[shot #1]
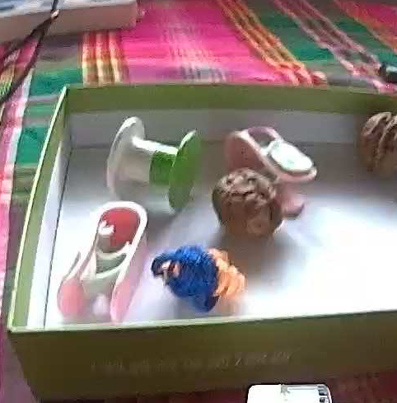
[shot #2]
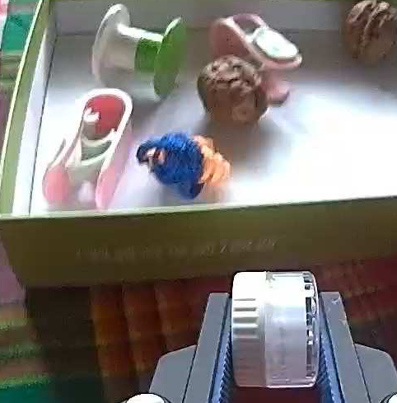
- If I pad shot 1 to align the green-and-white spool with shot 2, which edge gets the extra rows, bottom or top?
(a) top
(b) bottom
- (b)
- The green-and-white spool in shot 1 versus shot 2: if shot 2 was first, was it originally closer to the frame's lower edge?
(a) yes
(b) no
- (b)
